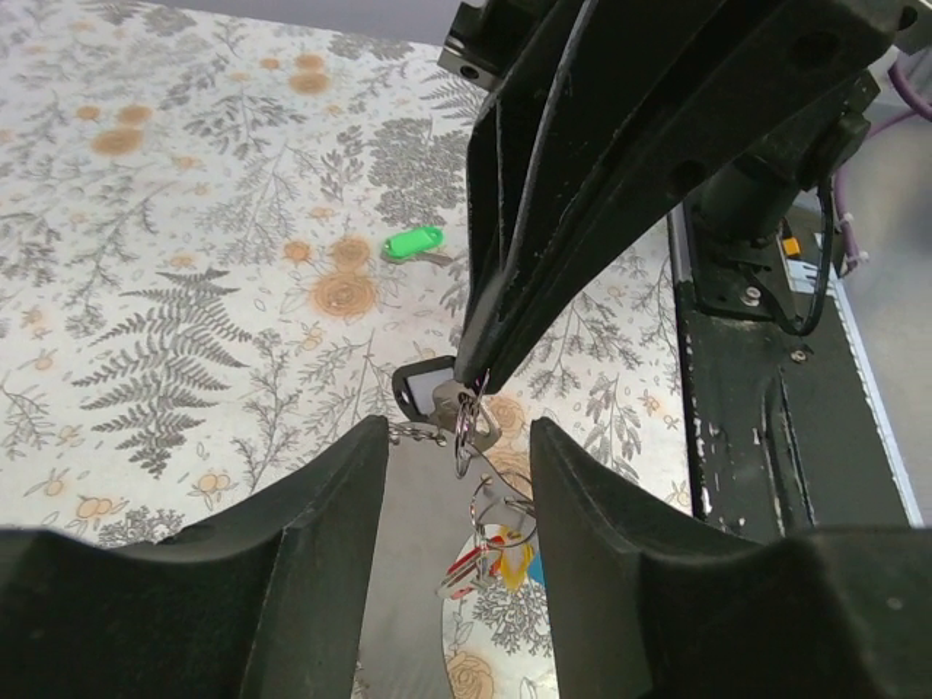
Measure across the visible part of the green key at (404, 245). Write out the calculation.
True span ≈ 4.7 cm
Opposite edges: (384, 252), (441, 233)
Apparent span = √((441 - 384)² + (252 - 233)²) = 60 px
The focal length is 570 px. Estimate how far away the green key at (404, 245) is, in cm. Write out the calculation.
Distance = focal length · true span / apparent span = 570 · 4.7 / 60 = 44.6 cm
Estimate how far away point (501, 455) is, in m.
0.33
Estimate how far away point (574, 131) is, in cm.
11.8
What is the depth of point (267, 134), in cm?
49.4
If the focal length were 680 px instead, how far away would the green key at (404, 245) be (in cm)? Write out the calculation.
Distance = focal length · true span / apparent span = 680 · 4.7 / 60 = 53.3 cm
